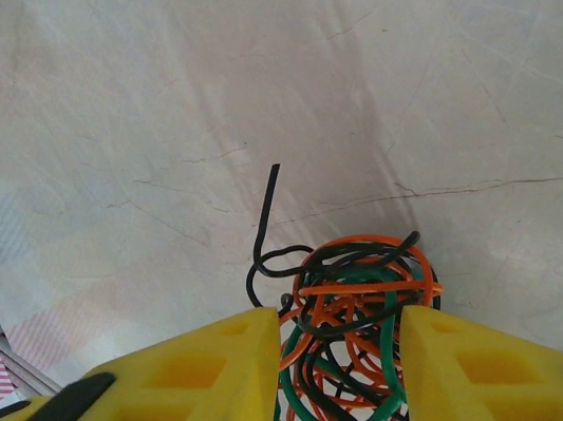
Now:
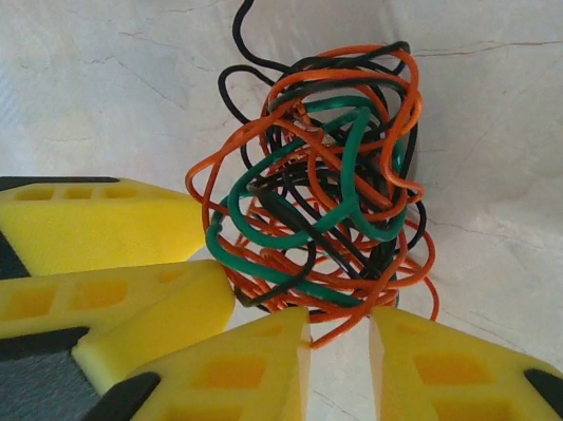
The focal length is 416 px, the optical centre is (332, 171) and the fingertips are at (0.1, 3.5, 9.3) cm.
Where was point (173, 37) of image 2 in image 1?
[189, 183]
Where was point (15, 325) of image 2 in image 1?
out of view
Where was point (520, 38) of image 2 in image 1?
[522, 176]
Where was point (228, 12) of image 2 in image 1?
[240, 161]
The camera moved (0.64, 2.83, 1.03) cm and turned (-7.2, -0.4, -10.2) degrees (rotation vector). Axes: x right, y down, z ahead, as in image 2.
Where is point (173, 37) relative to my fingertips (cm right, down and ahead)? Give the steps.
In image 1: (189, 183)
Lens distortion: small
Without the rotation = (189, 183) rotated by (7.2, 0.4, 10.2) degrees = (196, 105)
Parallax in y = 105 - 37 = 68 px
Pixels from centre = 105 - 171 = -66 px
Depth = (focal length × move down - pixels from centre × move ahead) / parallax = (416 × 2.83 - (-66) × 1.03) / 68 = (1177.28 - (-67.98)) / 68 = 1245.26 / 68 = 18.3 cm
Right of the camera = (x - centre x) × depth / focal length = (173 - 332) × 18.3 / 416 = -7.0 cm
Down from the camera = (y - centre y) × depth / focal length = (37 - 171) × 18.3 / 416 = -5.9 cm
From the fingertips = (right, down, depth) - fingertips = (-7.0, -5.9, 18.3) - (0.1, 3.5, 9.3) = (-7.1, -9.4, 9.0) cm
Between the fingers? no
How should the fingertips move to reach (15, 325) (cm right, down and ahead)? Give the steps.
In image 1: out of view, so can't triangulate
Estimated depth ≈ 7.7 cm
Right of the camera = (x - centre x) × depth / focal length = (15 - 332) × 7.7 / 416 = -5.9 cm
Down from the camera = (y - centre y) × depth / focal length = (325 - 171) × 7.7 / 416 = 2.9 cm
From the fingertips = (right, down, depth) - fingertips = (-5.9, 2.9, 7.7) - (0.1, 3.5, 9.3) = (-6.0, -0.6, -1.6) cm
Between the fingers? no
